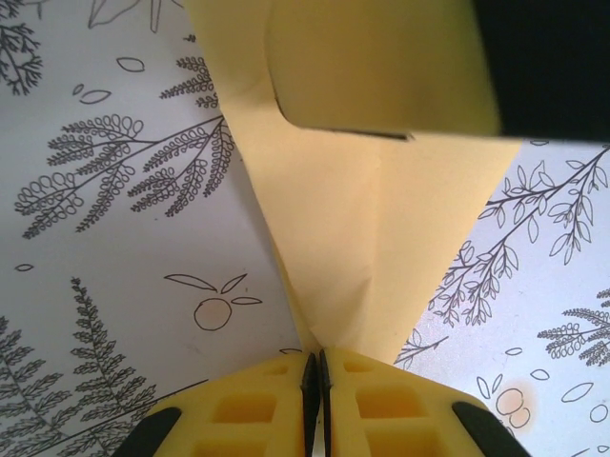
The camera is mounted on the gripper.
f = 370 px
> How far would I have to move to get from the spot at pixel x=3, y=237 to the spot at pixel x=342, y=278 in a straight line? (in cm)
7.5 centimetres.
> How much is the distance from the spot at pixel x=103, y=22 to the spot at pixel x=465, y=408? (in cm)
10.3 centimetres.
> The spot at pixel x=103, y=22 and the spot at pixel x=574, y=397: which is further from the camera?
The spot at pixel x=574, y=397.
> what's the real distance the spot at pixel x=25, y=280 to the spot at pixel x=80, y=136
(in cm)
3.3 centimetres.
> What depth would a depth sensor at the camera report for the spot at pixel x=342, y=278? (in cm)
9.1 centimetres.
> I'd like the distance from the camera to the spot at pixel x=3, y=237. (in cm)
7.7 centimetres.
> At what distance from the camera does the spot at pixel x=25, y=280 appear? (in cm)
7.9 centimetres.
